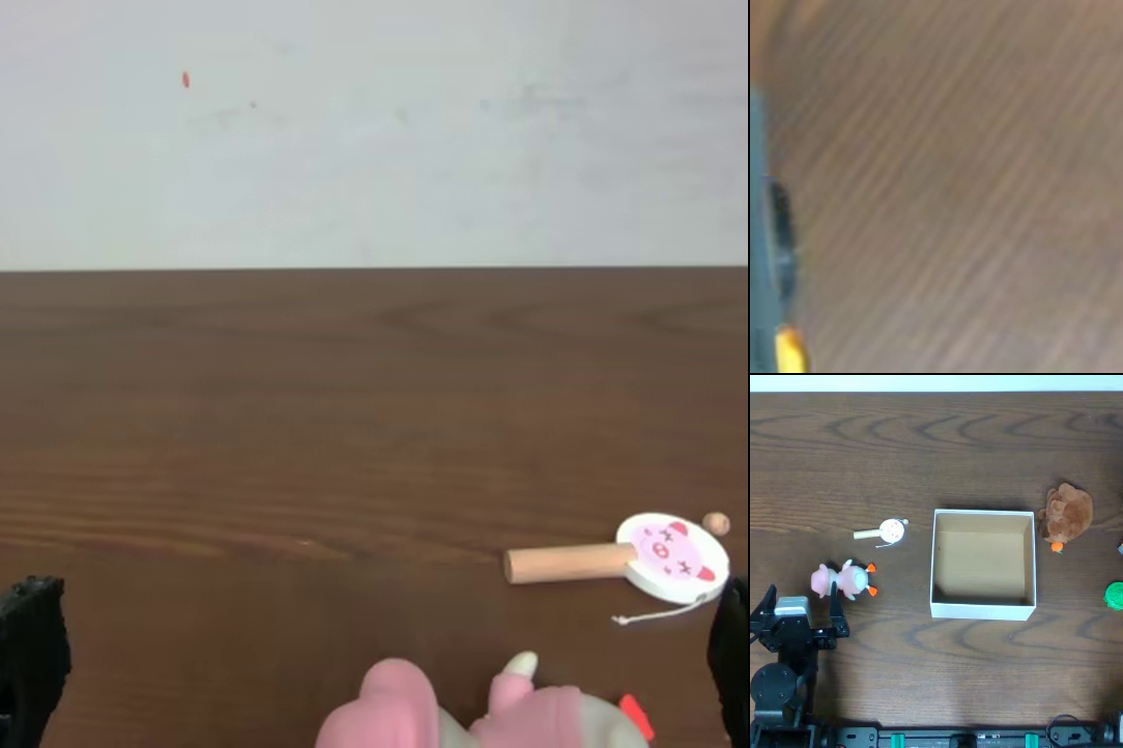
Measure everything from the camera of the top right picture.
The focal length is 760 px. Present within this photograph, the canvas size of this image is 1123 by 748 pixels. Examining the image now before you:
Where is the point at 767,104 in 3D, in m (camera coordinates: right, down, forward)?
(-0.051, -0.025, 0.228)

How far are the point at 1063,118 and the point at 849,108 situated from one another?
0.066m

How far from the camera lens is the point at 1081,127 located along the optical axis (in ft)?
0.835

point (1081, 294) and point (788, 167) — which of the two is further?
point (1081, 294)

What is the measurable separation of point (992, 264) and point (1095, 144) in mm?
50

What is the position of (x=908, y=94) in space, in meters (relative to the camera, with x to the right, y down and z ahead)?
(-0.009, -0.028, 0.241)

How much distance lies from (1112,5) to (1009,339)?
0.110m

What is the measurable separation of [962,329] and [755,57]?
0.103 m

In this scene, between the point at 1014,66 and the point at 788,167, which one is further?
the point at 1014,66

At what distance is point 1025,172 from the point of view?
24.8 centimetres

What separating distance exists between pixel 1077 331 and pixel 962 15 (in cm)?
10.3

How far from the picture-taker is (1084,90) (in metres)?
0.256

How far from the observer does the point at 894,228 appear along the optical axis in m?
0.235

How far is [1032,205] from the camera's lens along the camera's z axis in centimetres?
24.7

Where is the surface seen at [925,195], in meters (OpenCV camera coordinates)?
(-0.004, 0.003, 0.238)

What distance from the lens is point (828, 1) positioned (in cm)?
23.7

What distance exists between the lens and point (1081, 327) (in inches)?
9.72

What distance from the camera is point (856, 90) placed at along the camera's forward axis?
0.236 metres

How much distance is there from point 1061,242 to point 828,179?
0.240ft

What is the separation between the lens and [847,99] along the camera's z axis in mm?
235
